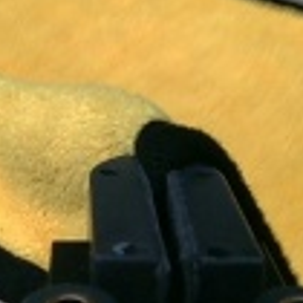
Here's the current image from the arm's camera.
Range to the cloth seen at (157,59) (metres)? About 0.291 m.
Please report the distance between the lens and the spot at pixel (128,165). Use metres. About 0.105 m.
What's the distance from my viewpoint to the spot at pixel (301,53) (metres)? 0.281 m or so.
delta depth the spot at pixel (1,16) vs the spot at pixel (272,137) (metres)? About 0.082 m.
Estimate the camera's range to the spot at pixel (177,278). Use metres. Close to 0.080 m.
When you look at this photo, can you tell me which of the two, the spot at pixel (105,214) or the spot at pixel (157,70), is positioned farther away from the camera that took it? The spot at pixel (157,70) lies farther out.
